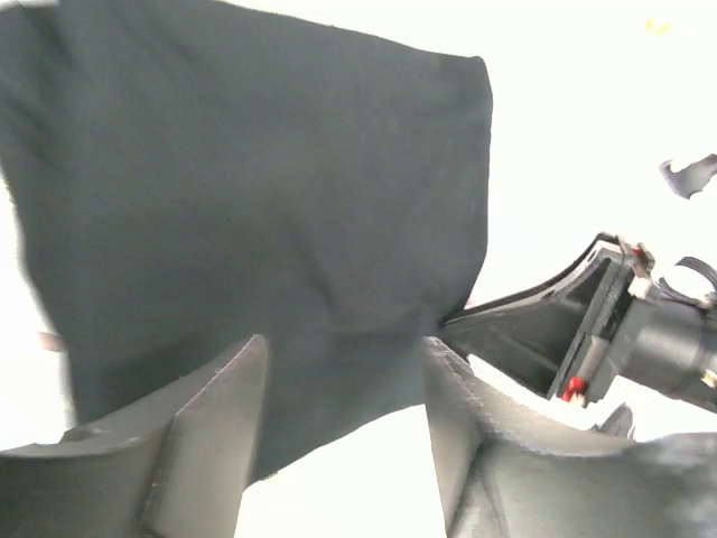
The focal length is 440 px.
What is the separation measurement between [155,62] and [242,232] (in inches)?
3.23

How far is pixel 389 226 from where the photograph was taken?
27.4cm

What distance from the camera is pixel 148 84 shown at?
185 mm

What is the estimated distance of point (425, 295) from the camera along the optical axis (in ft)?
0.983

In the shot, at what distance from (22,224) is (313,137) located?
0.134 meters

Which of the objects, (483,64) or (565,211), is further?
(565,211)

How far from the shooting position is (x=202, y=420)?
0.087 meters

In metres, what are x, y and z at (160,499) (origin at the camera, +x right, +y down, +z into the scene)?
(-0.033, 0.036, 0.069)

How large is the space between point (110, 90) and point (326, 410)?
19.1cm

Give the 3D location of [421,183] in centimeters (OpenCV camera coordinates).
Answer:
(3.7, -5.9, 29.0)

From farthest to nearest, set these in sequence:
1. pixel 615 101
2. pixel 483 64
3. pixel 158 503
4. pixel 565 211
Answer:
pixel 615 101
pixel 565 211
pixel 483 64
pixel 158 503

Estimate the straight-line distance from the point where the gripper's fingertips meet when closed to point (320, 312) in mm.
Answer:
102

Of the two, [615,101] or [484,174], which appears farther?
[615,101]

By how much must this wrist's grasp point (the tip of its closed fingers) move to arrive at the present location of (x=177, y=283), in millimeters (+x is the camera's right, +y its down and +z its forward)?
(-77, -20, 48)

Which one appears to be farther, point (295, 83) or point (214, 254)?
point (295, 83)

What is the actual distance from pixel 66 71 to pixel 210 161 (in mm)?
61

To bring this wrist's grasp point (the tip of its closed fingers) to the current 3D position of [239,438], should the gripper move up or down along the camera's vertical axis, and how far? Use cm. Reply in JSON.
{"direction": "down", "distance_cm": 1.9}

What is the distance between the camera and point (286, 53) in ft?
0.738

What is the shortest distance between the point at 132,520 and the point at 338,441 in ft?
0.717

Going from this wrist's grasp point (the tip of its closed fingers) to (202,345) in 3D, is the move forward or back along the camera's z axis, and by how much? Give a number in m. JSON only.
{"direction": "forward", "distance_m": 0.061}

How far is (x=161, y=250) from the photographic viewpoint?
7.42 inches

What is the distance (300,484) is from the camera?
0.254 metres

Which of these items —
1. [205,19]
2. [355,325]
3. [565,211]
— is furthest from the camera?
[565,211]

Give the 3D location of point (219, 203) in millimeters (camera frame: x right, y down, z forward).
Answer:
(-68, -32, 201)

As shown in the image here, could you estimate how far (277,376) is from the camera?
23.4cm

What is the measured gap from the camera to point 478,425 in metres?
0.076

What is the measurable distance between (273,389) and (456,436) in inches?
6.24
